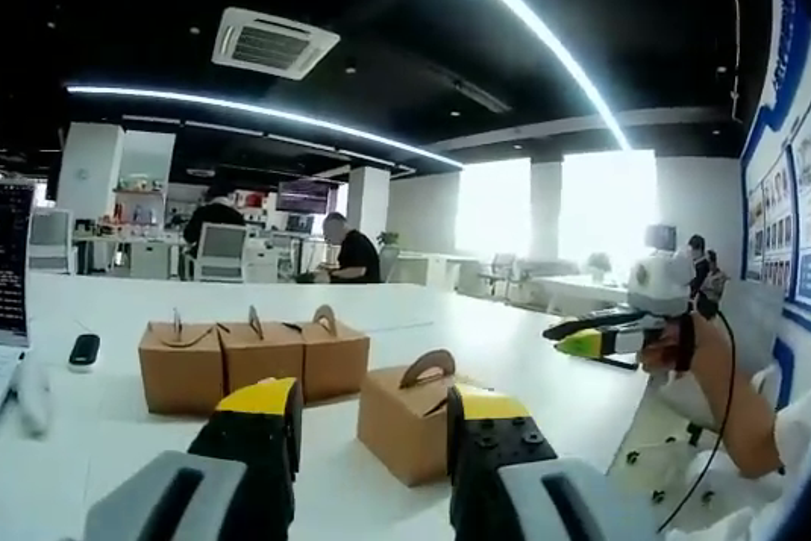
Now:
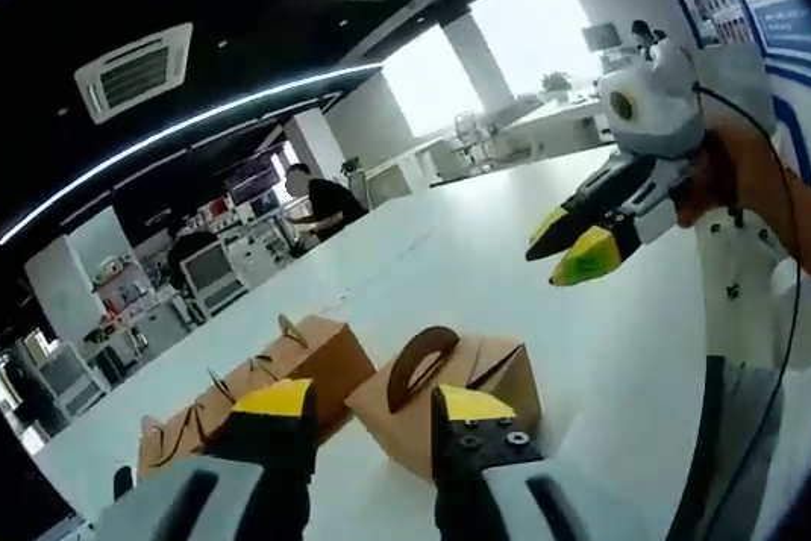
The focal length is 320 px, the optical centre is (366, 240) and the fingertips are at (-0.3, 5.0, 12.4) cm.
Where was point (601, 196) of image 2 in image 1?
[602, 319]
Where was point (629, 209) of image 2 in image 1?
[617, 328]
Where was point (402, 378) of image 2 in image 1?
[416, 371]
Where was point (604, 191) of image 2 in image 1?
[605, 318]
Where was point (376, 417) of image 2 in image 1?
[386, 391]
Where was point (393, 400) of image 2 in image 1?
[405, 383]
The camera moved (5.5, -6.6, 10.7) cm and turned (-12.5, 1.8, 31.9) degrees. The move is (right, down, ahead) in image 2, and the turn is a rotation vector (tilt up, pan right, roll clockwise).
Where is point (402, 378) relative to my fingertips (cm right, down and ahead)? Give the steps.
Same point in image 1: (416, 371)
Lens distortion: small
With the camera's turn undone = (416, 371) rotated by (12.5, -1.8, -31.9) degrees = (444, 258)
Parallax in y = 258 - 378 = -120 px
Pixels from centre = 258 - 240 = 18 px
Depth = (focal length * move down - pixels from centre * move ahead) / parallax = (320 * (-6.6) - 18 * 10.7) / (-120) = (-2112 - 192.6) / (-120) = -2304.6 / (-120) = 19.2 cm
Right of the camera ≈ 2.3 cm
Down from the camera ≈ 8.8 cm
From the fingertips = (right, down, depth) - fingertips = (2.3, 8.8, 19.2) - (-0.3, 5.0, 12.4) = (2.6, 3.8, 6.8) cm
Between the fingers? no
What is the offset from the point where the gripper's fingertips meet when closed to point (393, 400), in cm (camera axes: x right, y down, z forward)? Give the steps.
Same point in image 1: (405, 383)
Lens distortion: small
With the camera's turn undone = (405, 383) rotated by (12.5, -1.8, -31.9) degrees = (440, 272)
Parallax in y = 272 - 400 = -128 px
Pixels from centre = 272 - 240 = 32 px
Depth = (focal length * move down - pixels from centre * move ahead) / parallax = (320 * (-6.6) - 32 * 10.7) / (-128) = (-2112 - 342.4) / (-128) = -2454.4 / (-128) = 19.2 cm
Right of the camera ≈ 1.8 cm
Down from the camera ≈ 10.6 cm
From the fingertips = (right, down, depth) - fingertips = (1.8, 10.6, 19.2) - (-0.3, 5.0, 12.4) = (2.1, 5.6, 6.8) cm
Between the fingers? no
